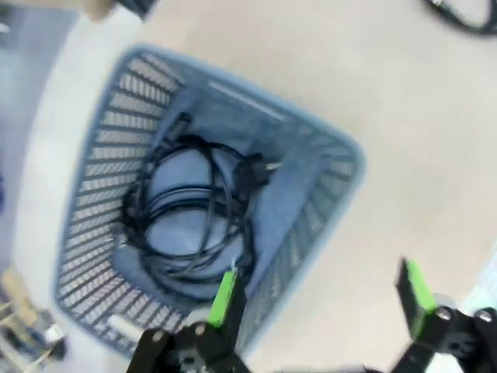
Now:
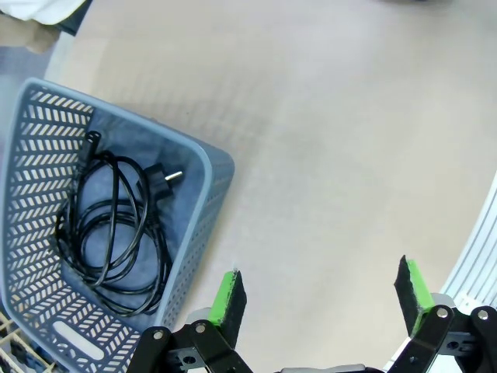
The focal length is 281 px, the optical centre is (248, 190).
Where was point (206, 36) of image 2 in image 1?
[305, 35]
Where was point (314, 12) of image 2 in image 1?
[402, 31]
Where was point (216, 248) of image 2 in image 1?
hidden
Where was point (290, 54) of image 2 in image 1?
[383, 67]
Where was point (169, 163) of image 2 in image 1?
[265, 154]
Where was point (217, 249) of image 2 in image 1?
hidden
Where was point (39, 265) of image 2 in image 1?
[93, 253]
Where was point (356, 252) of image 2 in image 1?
[421, 248]
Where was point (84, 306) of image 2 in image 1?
[139, 298]
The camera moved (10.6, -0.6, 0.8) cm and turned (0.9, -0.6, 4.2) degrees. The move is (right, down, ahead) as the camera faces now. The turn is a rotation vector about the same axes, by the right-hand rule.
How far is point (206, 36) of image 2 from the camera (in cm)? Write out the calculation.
Match in image 1: (305, 35)
Lens distortion: too large to triangulate
Estimated depth ≈ 28.8 cm
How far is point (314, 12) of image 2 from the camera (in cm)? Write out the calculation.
Match in image 1: (402, 31)
Lens distortion: too large to triangulate
Estimated depth ≈ 26.7 cm
